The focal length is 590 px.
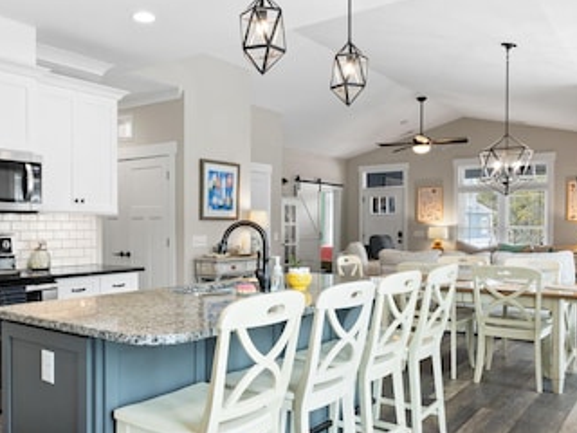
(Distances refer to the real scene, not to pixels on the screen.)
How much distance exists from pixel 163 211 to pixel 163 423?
4336 millimetres

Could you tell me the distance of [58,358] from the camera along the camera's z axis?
6.58 ft

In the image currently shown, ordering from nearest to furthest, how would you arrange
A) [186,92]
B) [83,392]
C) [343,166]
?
[83,392] < [186,92] < [343,166]

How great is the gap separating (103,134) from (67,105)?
1.35 feet

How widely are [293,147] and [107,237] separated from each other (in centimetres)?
547

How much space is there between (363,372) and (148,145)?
4242 mm

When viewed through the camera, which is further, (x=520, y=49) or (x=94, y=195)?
(x=520, y=49)

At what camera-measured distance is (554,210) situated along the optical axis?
37.7ft

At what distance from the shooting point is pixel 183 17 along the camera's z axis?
4.00 meters

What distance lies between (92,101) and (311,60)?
356cm

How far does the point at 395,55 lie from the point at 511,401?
14.4 ft

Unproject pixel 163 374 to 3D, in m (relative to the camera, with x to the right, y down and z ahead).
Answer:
(-0.48, 0.60, 2.18)

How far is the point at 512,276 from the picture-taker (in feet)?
14.4

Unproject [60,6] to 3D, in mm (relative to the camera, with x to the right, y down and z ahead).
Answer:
(-1490, -1365, 3742)

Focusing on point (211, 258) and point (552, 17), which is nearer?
point (552, 17)

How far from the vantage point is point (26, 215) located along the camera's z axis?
4418mm

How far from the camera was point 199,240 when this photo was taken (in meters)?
6.01

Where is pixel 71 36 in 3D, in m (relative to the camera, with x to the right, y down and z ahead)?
(-1.65, -1.35, 4.34)

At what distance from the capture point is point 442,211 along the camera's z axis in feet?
41.1

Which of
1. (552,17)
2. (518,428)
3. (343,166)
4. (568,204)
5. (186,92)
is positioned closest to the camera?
(518,428)

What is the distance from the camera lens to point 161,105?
19.8 ft

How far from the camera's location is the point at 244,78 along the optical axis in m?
6.62

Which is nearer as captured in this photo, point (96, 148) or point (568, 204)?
point (96, 148)
